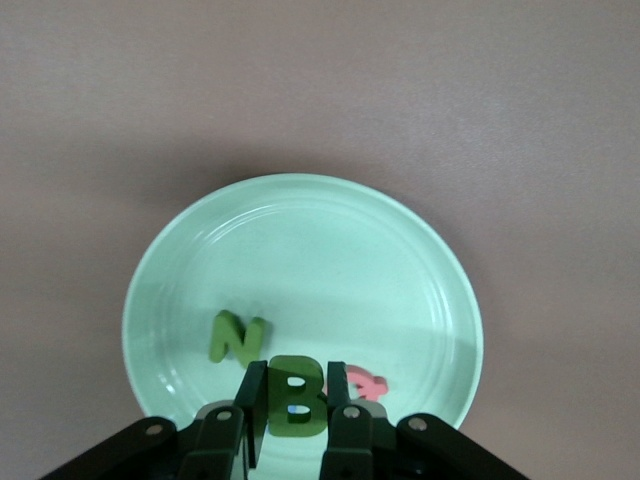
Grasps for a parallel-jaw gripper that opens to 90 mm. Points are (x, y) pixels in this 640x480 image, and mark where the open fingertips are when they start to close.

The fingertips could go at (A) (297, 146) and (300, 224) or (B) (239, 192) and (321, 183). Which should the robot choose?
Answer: A

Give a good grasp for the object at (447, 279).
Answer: [[281, 153], [288, 218]]

